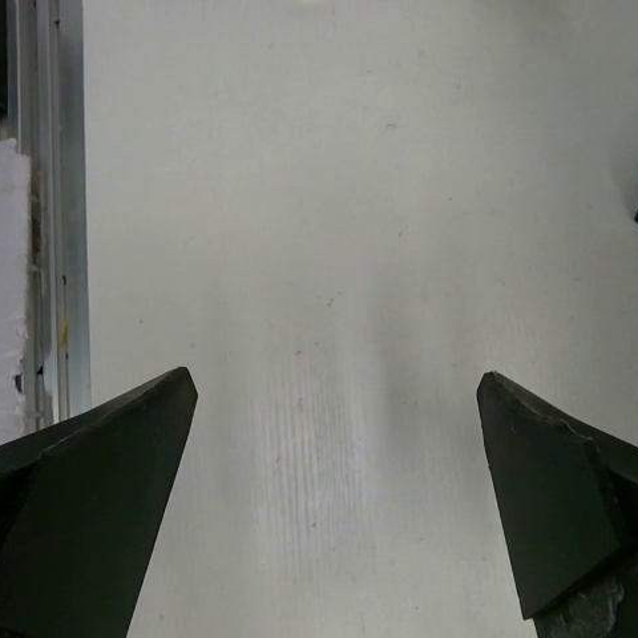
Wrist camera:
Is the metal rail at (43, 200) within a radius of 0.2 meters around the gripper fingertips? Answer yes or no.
no
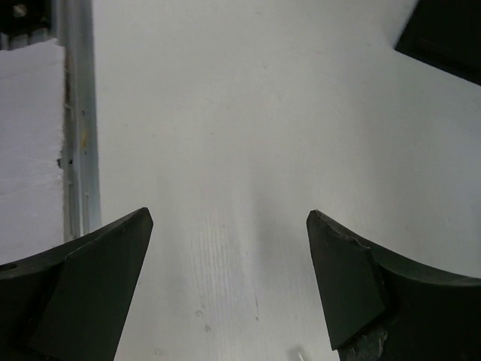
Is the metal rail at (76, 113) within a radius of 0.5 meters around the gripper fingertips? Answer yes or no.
yes
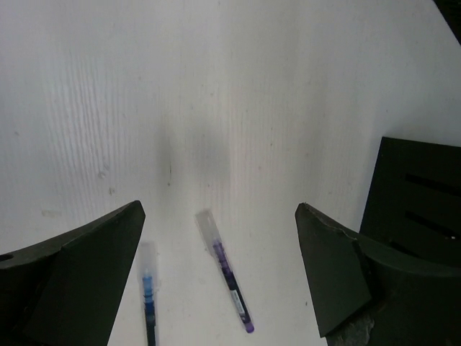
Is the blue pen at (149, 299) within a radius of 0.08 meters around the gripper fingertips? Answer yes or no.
no
